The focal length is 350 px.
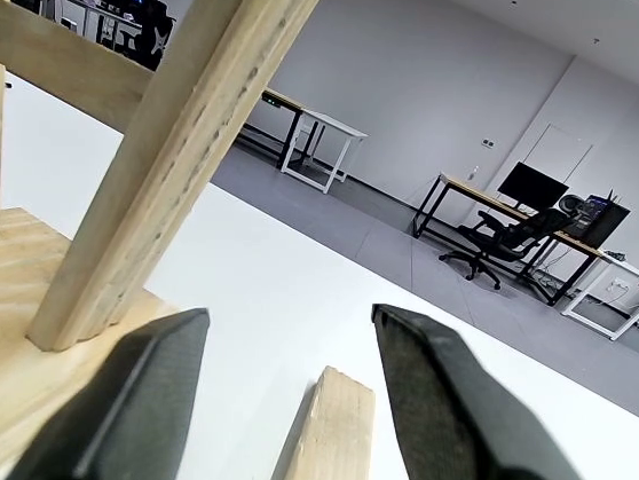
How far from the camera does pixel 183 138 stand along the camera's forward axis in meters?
0.127

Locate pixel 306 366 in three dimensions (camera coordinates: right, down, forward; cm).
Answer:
(-1.0, 9.6, 25.6)

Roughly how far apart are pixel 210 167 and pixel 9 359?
0.118 metres

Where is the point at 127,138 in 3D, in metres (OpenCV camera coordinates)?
(-0.070, -0.037, 0.129)

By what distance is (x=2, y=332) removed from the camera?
0.480 ft

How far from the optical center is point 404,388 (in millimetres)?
75

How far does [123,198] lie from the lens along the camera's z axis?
132 millimetres

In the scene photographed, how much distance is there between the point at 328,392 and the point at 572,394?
358mm

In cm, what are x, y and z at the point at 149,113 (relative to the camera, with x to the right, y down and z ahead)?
(-6.0, -4.4, 12.6)

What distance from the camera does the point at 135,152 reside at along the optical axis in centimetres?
12.8

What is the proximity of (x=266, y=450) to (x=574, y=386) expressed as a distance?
425 millimetres

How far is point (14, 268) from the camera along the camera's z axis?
0.180 meters

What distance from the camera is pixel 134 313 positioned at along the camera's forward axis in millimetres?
187

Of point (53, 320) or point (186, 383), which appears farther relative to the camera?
point (53, 320)

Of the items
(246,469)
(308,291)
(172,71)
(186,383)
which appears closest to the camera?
(186,383)

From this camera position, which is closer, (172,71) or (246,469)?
(172,71)

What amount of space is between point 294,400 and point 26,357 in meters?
0.147

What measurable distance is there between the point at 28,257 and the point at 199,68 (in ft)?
0.523

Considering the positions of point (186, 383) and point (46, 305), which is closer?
point (186, 383)

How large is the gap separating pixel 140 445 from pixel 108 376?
0.013 meters

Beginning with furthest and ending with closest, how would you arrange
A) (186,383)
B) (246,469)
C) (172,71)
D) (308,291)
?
(308,291) > (246,469) > (172,71) > (186,383)

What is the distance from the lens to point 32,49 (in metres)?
0.144

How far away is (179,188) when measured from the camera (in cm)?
14.3
